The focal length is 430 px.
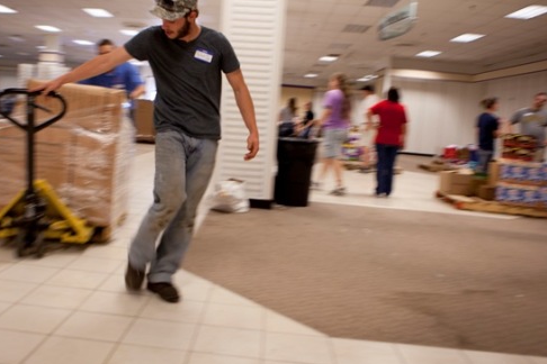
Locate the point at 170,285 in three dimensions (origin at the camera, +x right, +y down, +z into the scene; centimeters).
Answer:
(-57, 57, 236)

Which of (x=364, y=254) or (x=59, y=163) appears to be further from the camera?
(x=364, y=254)

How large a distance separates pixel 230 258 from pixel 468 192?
15.6ft

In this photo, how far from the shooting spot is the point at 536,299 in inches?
118

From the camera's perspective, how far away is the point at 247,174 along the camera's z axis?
4924mm

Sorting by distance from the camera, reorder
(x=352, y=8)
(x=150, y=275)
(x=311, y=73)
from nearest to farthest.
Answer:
(x=150, y=275) < (x=352, y=8) < (x=311, y=73)

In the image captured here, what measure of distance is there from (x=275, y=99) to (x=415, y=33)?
28.6 feet

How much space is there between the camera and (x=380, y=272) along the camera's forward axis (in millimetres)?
3223

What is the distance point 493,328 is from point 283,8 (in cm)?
368

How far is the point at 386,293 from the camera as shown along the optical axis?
2823 millimetres

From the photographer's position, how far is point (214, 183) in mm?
5273

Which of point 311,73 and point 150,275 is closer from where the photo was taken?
point 150,275

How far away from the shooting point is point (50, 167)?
3.07m

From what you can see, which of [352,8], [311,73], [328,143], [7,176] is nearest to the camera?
[7,176]

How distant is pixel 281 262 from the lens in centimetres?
321

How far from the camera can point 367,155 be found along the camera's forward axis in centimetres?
1052

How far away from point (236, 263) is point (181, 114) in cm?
130

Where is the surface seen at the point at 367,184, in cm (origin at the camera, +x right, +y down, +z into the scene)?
(167, 4, 793)

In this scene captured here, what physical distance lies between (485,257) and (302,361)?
257cm

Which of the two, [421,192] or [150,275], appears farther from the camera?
[421,192]

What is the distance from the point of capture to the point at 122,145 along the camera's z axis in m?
3.19

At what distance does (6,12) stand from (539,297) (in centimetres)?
1460

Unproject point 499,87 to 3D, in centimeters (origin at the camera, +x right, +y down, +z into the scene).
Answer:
(805, -343, 1615)
